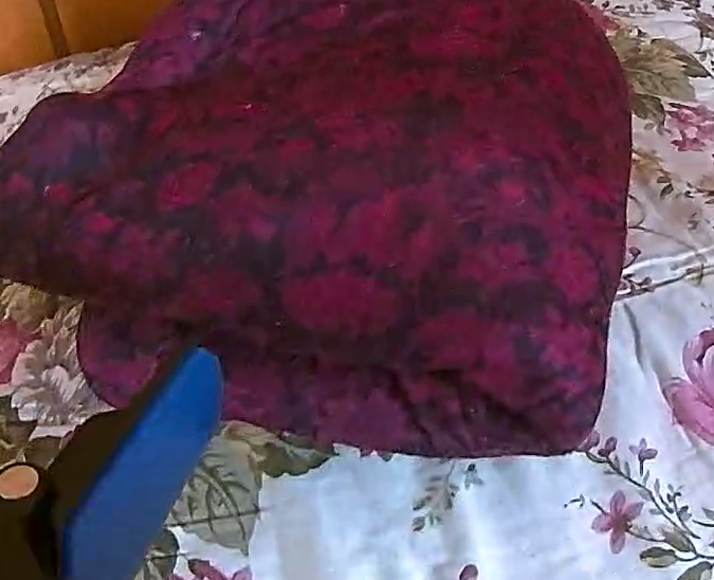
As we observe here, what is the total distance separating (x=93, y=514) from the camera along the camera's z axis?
0.08m

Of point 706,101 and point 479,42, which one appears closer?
point 479,42

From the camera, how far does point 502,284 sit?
0.537ft

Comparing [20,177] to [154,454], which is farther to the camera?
[20,177]

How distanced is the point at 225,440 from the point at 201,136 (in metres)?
0.12

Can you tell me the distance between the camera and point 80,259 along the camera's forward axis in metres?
0.17

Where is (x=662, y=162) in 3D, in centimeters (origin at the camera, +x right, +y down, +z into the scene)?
(17.4, -7.0, 33.7)

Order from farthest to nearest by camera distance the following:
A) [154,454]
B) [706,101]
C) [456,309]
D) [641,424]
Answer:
[706,101], [641,424], [456,309], [154,454]

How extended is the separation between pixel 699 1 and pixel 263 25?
1.455 ft

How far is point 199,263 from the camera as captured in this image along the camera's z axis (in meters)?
0.17

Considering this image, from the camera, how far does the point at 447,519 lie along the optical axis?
0.21 m

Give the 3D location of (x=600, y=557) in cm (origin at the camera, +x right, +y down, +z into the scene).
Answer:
(7.5, 9.2, 19.3)

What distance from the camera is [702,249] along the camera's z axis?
28.2 cm

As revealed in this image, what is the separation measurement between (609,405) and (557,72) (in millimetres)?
127

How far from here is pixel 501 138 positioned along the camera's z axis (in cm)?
17.7

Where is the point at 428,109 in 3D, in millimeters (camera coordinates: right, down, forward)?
(20, -52, 181)

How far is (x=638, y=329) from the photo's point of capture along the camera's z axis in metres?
0.26

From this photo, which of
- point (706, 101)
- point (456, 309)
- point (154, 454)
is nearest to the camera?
point (154, 454)

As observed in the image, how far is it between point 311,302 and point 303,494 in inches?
3.55

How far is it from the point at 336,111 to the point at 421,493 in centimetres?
13.0

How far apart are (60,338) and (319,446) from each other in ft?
0.48

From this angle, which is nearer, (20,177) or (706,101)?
(20,177)

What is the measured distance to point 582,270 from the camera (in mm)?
175
